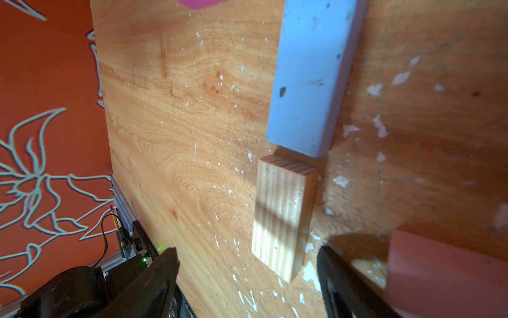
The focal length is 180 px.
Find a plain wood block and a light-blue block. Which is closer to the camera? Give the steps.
Plain wood block: at (286, 178), depth ≈ 8.8 cm
Light-blue block: at (321, 25), depth ≈ 6.7 cm
Depths: 6.7 < 8.8
Closer to the camera: light-blue block
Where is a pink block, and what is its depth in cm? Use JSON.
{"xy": [443, 281], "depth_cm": 5.7}
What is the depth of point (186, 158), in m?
0.19
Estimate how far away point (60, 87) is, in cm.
38.9
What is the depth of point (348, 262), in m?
0.09
